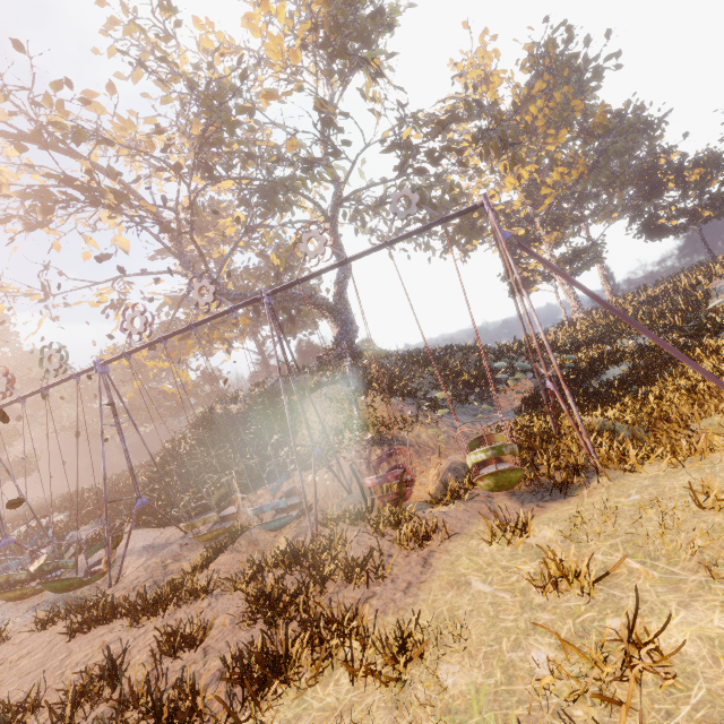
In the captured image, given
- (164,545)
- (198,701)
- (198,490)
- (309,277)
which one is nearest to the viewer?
(198,701)

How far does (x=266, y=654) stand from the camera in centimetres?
461

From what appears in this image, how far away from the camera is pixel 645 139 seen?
120ft

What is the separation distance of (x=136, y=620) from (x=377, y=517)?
503 cm

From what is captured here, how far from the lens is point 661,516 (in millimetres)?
4832

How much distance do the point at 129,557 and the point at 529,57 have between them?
48.9 metres

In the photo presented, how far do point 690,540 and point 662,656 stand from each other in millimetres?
1867

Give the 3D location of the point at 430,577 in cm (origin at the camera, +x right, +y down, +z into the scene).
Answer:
(101, 316, 532)

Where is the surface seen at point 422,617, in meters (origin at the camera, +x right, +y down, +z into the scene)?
(0.76, 3.20, 4.55)

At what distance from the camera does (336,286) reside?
25.5 meters

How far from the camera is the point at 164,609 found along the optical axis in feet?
22.3

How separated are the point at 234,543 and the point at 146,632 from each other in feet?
9.93

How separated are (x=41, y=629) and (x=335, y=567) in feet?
23.9

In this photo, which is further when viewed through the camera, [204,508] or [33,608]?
[204,508]

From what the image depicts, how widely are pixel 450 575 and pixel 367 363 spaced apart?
16127 millimetres

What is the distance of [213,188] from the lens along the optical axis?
29484mm

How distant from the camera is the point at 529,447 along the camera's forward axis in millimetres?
8797

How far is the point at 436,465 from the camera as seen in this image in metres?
12.4

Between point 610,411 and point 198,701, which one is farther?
point 610,411

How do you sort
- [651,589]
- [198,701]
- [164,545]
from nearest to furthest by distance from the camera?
[651,589], [198,701], [164,545]

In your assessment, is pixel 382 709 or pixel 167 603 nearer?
pixel 382 709

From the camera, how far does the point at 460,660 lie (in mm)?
3736

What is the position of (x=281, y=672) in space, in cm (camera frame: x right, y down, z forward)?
(-94, 363, 423)
